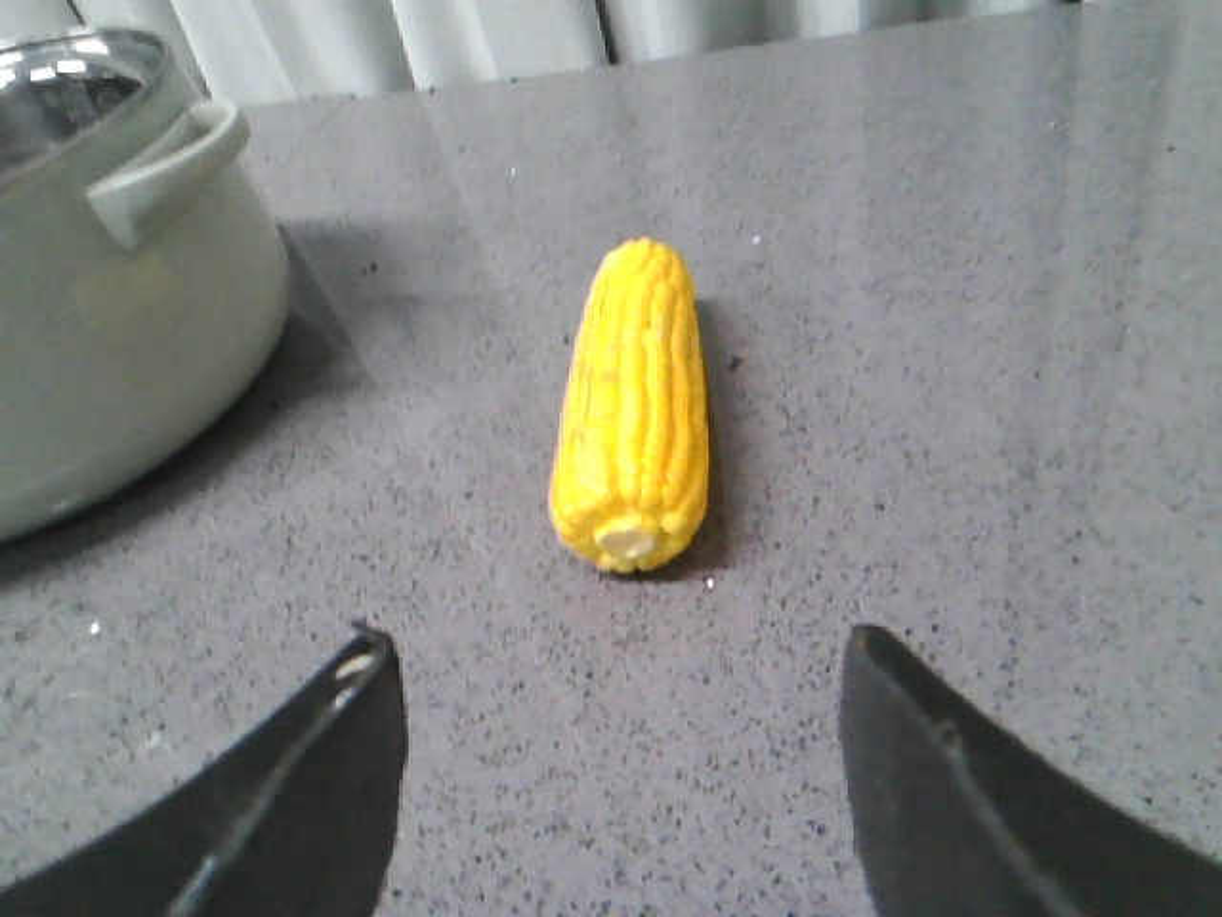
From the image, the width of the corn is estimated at 48mm.
